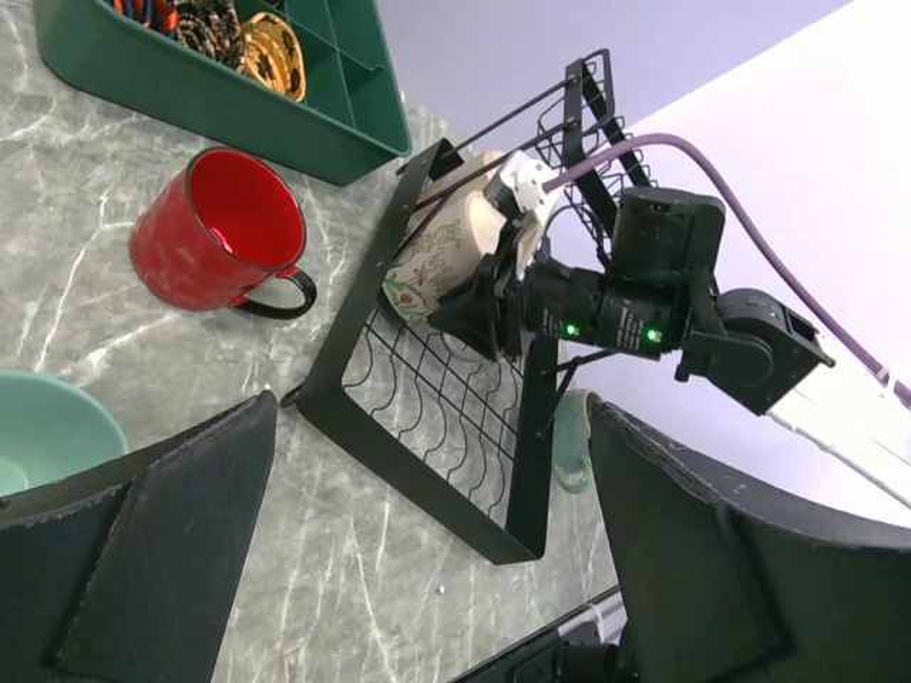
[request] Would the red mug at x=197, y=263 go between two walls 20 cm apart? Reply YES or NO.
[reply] YES
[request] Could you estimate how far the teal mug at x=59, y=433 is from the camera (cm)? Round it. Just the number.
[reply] 28
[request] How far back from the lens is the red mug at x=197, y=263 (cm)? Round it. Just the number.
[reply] 35
